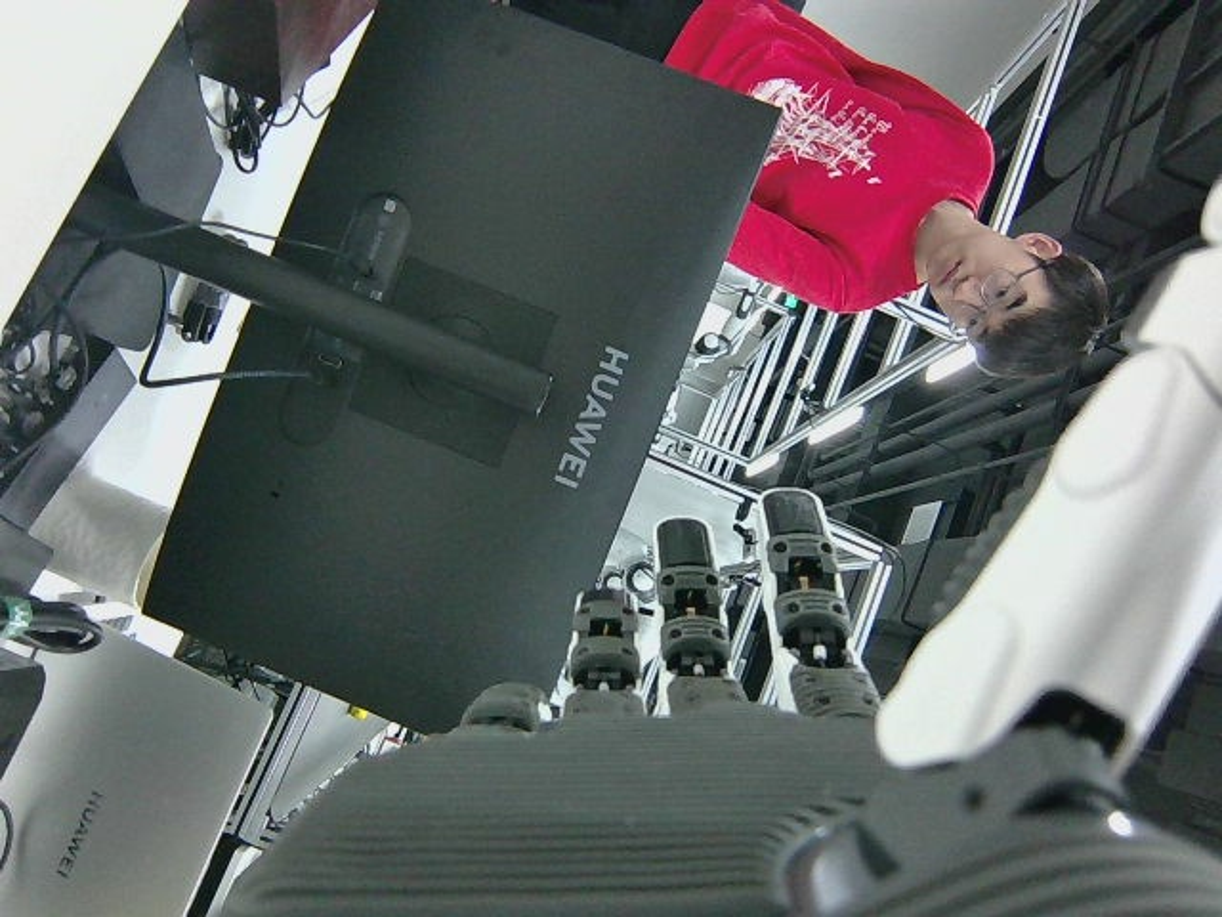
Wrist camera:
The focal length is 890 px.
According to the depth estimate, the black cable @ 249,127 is 0.703 m from the camera.
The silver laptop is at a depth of 0.712 m.
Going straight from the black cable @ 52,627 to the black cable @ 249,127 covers 0.403 m.
